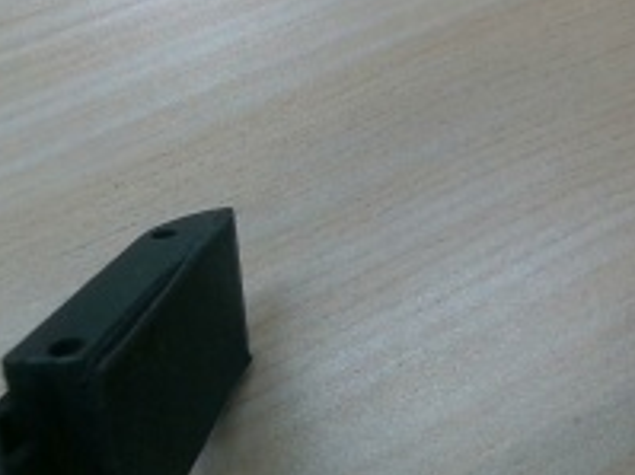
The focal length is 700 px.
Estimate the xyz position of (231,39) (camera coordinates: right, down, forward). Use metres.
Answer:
(-0.016, -0.038, 0.138)

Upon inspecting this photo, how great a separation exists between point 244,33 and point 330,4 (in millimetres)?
18

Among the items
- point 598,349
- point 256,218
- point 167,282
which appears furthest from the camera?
point 256,218

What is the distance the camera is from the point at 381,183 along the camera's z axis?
0.118m

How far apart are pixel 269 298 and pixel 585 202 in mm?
54

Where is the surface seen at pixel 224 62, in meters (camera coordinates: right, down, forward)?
(-0.017, -0.033, 0.135)

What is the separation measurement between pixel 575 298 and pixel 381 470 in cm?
3.9

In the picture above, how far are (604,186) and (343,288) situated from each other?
0.154 feet

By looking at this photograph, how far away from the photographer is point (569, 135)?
116mm

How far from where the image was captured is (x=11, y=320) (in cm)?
11.8

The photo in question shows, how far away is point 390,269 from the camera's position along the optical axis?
111 millimetres

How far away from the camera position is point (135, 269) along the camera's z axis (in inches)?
3.04

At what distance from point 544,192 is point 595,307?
22 mm

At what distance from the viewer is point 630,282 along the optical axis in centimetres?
10.3

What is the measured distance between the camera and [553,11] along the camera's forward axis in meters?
0.129

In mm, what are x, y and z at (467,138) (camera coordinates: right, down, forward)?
(26, -17, 119)

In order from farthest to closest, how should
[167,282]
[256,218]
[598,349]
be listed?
[256,218] → [598,349] → [167,282]

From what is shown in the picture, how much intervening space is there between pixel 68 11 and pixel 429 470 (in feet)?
0.370

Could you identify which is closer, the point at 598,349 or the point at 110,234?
the point at 598,349

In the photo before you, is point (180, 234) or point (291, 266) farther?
point (291, 266)

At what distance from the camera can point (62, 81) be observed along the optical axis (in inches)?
5.48

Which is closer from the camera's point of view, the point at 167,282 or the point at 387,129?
the point at 167,282

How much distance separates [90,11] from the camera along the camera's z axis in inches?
5.76
